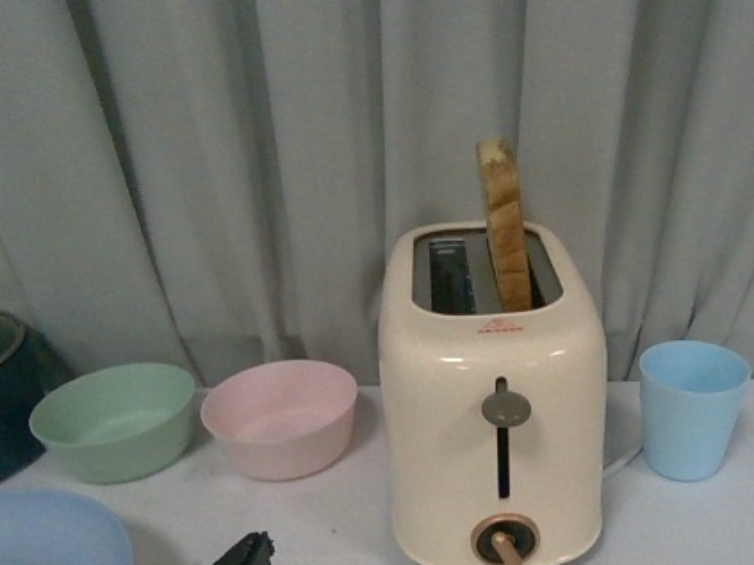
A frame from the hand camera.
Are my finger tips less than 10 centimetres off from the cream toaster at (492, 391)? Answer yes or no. No
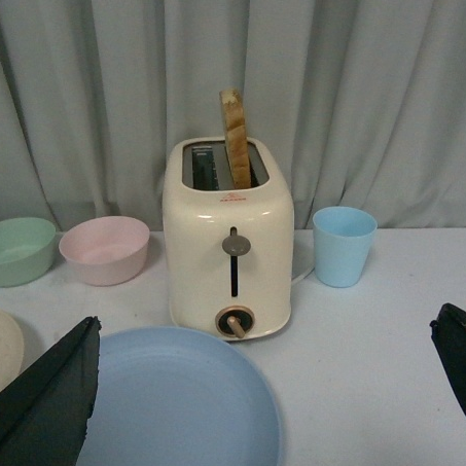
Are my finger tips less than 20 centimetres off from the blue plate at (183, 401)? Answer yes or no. No
